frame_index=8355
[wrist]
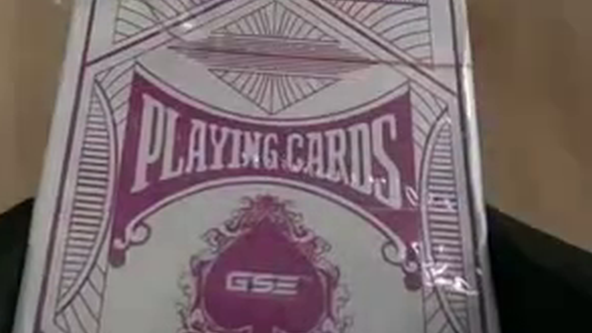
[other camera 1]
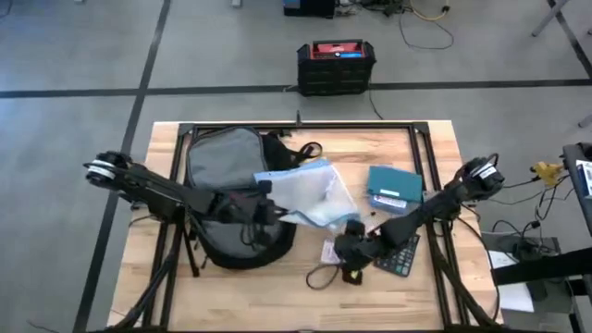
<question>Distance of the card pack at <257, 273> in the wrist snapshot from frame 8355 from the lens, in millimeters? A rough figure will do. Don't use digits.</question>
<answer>Eighty-six millimetres</answer>
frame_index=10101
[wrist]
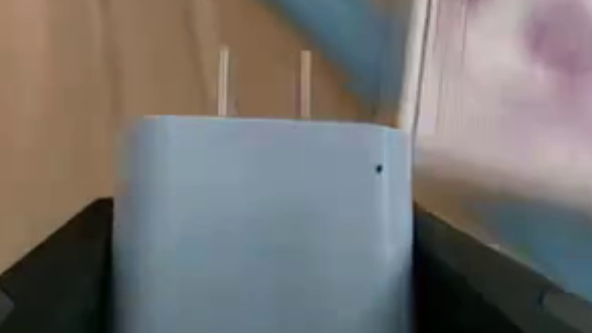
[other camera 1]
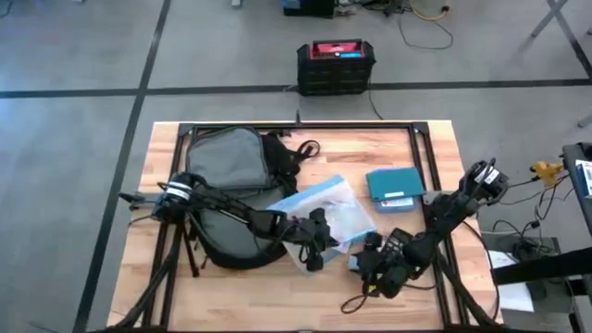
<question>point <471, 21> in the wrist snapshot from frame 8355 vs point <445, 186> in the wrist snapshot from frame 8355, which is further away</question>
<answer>Point <471, 21> in the wrist snapshot from frame 8355</answer>
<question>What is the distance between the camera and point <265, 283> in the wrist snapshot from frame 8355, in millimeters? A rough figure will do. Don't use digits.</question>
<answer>Eighty-six millimetres</answer>
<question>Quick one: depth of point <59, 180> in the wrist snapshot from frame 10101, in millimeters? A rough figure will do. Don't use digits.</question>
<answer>One hundred thirty-five millimetres</answer>
